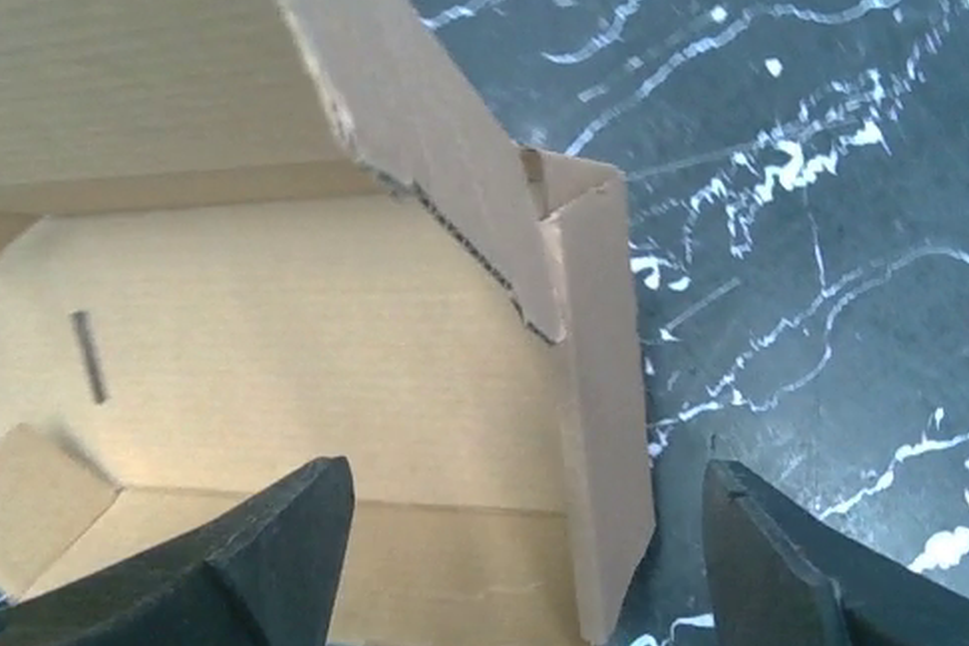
Ignoring left-right and up-down, how far ahead of the fingers along the tool axis is the box at 258,347? I need it in meters.
Answer: 0.083
hmm, the box at 258,347... left of my hand or right?
Answer: left
